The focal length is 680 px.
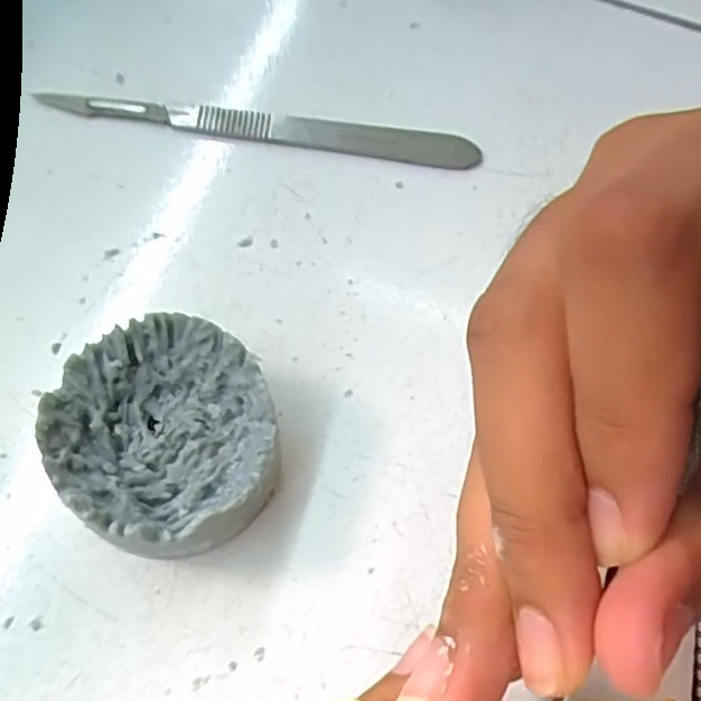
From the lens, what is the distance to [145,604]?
0.518ft

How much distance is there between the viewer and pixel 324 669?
0.155 m

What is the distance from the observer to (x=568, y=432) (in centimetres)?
9.0

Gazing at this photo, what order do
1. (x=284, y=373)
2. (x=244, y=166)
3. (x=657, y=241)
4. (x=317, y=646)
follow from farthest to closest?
(x=244, y=166) > (x=284, y=373) > (x=317, y=646) > (x=657, y=241)

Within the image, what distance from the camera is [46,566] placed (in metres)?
0.159

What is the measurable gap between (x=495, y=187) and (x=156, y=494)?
14.1cm

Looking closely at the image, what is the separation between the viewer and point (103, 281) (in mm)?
190

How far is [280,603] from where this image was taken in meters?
0.161

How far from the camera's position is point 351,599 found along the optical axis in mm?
163

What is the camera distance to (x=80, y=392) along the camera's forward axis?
15.6cm

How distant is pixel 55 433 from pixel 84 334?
4.1 centimetres

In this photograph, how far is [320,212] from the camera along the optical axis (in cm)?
20.9

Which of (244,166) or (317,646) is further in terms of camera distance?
(244,166)

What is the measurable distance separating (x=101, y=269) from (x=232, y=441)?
0.065 m

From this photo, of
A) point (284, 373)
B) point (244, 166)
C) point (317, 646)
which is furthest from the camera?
point (244, 166)

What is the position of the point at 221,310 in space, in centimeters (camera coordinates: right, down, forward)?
(-3.6, -1.1, 18.9)

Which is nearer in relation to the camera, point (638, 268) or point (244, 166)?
point (638, 268)

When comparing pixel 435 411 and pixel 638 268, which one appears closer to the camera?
pixel 638 268

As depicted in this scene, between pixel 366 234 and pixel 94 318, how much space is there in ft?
0.269

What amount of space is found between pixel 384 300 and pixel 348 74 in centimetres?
21.2

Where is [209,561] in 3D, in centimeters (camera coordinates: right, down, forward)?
(-3.4, 5.1, 16.3)

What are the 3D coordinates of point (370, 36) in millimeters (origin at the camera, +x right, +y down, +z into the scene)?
(10, -153, 332)

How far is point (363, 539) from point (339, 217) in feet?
0.316
